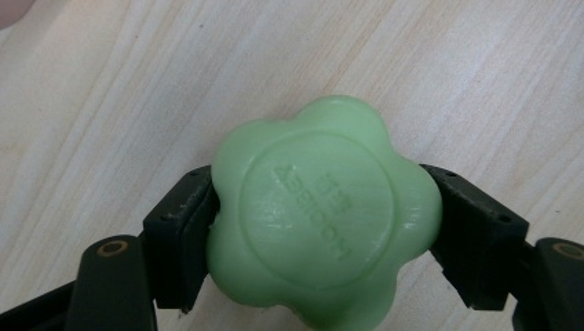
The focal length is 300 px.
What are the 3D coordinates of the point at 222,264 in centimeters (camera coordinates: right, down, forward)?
(-1.6, 2.4, 7.1)

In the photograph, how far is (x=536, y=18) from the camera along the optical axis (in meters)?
0.111

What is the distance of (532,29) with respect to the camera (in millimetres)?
111

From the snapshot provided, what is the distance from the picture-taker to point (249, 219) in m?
0.071

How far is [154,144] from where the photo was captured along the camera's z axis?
115 millimetres

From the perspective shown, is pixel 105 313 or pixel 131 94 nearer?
pixel 105 313

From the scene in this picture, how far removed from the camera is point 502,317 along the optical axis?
10.2cm

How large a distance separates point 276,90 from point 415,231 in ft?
0.231

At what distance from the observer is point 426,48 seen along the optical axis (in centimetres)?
11.2

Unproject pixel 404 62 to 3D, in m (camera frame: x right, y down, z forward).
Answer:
(0.043, -0.039, 0.112)

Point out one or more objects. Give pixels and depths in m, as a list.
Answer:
- green flower-shaped soap bar (324,213): 0.070 m

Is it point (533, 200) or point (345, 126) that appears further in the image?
point (533, 200)

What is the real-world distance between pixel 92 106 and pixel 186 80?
3.8 cm

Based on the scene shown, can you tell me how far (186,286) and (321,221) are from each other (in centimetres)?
3.4

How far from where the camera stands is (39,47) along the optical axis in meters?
0.114

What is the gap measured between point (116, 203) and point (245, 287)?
0.076 m

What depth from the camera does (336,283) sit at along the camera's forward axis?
0.069 m
